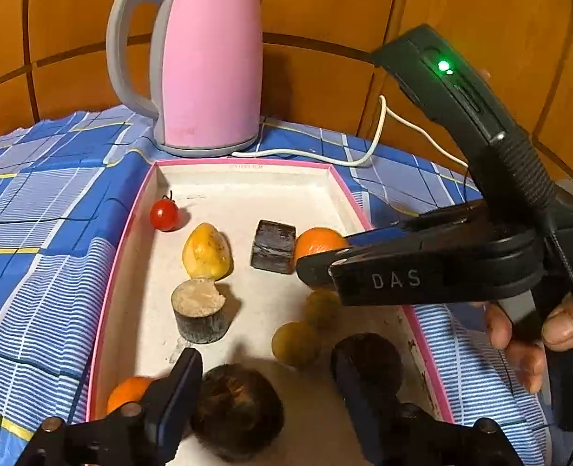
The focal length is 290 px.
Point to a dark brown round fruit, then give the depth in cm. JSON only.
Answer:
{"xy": [239, 415], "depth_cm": 10.0}

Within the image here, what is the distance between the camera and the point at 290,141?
402 millimetres

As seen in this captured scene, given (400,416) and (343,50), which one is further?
(343,50)

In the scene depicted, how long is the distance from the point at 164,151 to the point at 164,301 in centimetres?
23.8

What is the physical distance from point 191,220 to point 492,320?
23.2cm

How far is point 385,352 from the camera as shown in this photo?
0.481 feet

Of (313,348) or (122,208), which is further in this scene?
(122,208)

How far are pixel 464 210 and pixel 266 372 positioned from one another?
14.6cm

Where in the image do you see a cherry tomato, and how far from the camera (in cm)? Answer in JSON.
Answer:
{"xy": [164, 215], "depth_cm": 21.5}

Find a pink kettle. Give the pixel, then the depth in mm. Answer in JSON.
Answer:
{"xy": [206, 61], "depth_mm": 263}

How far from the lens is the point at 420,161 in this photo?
18.36 inches

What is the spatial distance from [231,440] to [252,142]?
13.55 inches

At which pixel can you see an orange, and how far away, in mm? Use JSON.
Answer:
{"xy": [318, 242], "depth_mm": 186}

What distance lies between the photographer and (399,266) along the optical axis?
91 millimetres

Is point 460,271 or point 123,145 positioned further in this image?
point 123,145

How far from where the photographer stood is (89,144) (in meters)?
0.350

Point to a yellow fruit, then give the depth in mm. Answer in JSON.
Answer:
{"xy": [206, 252], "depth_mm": 185}

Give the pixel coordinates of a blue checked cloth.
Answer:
[16,233]

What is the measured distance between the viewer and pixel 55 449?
39 millimetres

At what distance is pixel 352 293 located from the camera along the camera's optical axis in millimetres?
107

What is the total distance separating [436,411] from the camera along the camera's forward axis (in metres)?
0.123

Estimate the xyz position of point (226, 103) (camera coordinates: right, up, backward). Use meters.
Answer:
(-0.066, 0.154, -0.304)

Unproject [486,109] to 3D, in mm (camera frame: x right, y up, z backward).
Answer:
(64, 42, -69)
